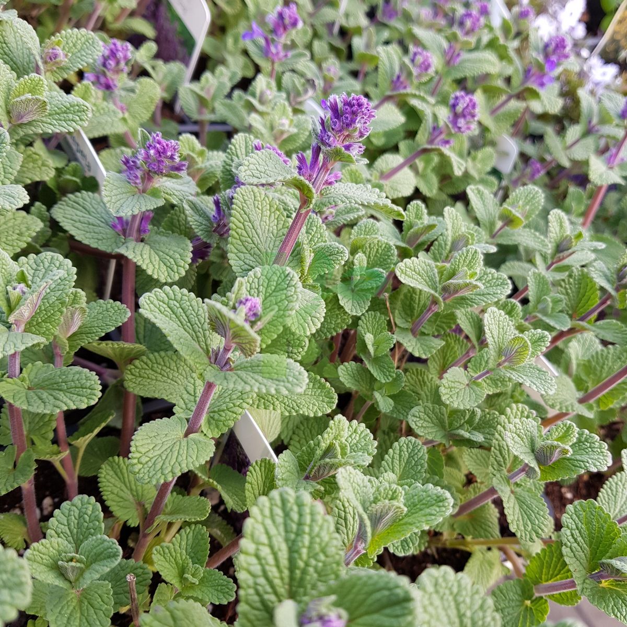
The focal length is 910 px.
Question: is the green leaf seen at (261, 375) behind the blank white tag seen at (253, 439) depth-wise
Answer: No

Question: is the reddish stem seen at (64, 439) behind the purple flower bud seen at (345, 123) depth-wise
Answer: Yes

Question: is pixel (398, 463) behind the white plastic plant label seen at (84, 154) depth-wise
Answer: No

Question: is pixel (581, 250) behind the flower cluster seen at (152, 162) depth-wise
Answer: Yes

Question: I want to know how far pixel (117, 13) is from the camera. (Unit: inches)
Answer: Somewhere near 19.8 in.

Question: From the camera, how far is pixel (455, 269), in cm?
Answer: Roughly 33.9 cm from the viewpoint.

